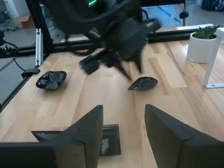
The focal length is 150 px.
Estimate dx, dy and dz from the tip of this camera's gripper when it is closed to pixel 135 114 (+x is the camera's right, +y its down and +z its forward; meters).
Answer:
(0.041, 0.045, 0.214)

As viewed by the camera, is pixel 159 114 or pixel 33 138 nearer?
pixel 159 114

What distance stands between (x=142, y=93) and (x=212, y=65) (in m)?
0.166

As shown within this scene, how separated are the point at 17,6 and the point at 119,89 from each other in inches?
206.50

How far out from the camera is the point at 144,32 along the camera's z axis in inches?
9.64

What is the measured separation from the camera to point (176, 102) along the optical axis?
13.20 inches

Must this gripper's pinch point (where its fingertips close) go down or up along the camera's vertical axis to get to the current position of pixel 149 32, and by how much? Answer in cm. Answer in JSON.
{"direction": "up", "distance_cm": 12.3}

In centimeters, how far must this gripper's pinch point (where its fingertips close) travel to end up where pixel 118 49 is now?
17.0

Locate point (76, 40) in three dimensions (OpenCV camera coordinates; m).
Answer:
(-0.164, -0.198, 0.695)

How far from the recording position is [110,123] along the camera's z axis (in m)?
0.310

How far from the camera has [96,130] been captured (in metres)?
0.073

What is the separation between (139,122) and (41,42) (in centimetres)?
51.7

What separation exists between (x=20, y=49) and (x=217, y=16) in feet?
13.867

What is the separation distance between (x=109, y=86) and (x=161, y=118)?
33.5cm

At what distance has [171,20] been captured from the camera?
3.445m

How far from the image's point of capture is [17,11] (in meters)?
4.329

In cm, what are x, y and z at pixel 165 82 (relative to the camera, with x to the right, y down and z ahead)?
(14.1, -0.3, 40.0)

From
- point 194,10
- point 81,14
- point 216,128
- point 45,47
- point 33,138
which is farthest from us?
point 194,10

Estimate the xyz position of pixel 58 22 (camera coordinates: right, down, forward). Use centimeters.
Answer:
(-7.4, -8.5, 20.8)

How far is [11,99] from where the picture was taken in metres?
0.419

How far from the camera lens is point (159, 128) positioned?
0.080 m

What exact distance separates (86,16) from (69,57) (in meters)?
0.429

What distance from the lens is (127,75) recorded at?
1.098ft

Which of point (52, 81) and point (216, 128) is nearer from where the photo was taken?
point (216, 128)

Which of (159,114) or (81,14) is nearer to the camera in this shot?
(159,114)

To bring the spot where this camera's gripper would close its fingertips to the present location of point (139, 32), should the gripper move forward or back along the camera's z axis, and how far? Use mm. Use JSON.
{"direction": "forward", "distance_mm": 131}

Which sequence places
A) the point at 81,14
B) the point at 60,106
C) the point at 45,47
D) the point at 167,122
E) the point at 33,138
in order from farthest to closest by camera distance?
the point at 45,47
the point at 60,106
the point at 33,138
the point at 81,14
the point at 167,122
